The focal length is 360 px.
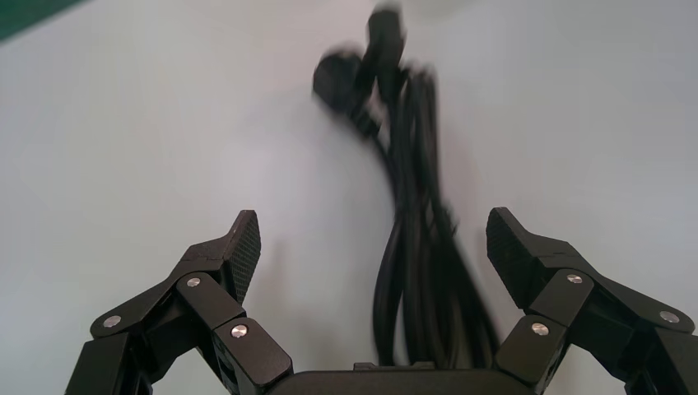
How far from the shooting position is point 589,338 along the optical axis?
0.104m

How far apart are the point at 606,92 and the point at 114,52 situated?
1.302 ft

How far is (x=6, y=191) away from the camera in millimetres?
270

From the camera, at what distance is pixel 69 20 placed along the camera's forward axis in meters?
0.376

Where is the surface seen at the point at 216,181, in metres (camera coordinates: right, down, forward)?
(-0.088, -0.014, 0.237)

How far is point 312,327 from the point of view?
0.607 ft

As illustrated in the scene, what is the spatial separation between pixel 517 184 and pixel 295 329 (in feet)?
0.477

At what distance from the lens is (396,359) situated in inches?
6.88

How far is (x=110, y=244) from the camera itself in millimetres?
230

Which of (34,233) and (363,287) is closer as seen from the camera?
(363,287)

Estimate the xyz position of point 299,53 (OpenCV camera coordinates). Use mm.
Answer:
(-39, -114, 275)

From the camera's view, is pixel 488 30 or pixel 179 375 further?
pixel 488 30

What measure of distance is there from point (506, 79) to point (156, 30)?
30.9 centimetres

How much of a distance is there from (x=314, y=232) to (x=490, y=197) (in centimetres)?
10.2

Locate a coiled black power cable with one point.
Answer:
(416,248)

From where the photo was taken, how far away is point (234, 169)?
239mm

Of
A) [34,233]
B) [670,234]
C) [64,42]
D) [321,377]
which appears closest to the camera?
[321,377]

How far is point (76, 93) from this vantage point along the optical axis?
12.26 inches
